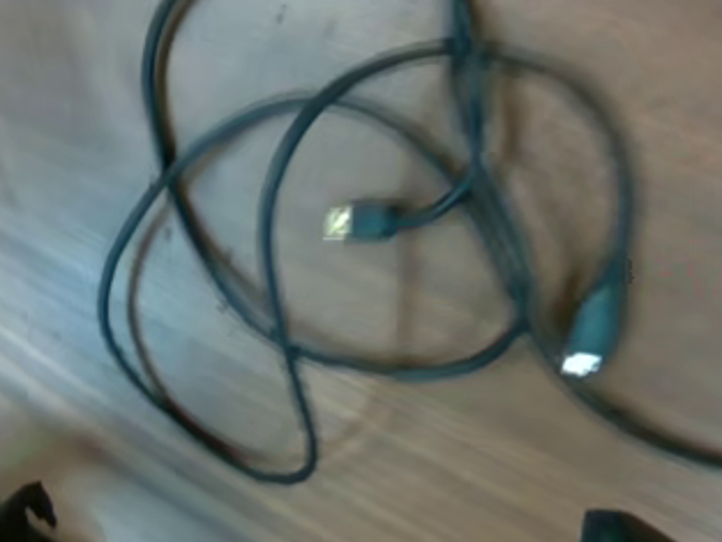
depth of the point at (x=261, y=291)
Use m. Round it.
Around 0.34m
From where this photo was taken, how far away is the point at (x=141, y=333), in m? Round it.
Around 0.38m
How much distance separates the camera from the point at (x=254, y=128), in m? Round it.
Around 0.32m
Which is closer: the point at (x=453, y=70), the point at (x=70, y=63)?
The point at (x=453, y=70)
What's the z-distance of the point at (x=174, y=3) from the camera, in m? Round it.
Around 0.31m
